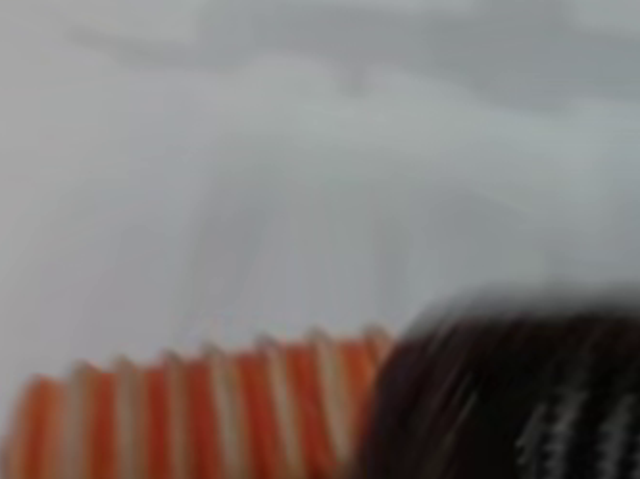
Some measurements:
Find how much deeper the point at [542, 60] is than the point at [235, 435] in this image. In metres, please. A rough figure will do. 0.22 m
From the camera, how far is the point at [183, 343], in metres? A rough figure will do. 0.46 m
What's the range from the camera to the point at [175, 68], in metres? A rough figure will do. 0.60 m
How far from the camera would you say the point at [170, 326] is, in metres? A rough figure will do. 0.47 m
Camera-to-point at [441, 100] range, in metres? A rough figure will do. 0.58 m
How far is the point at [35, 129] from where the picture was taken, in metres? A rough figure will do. 0.56 m
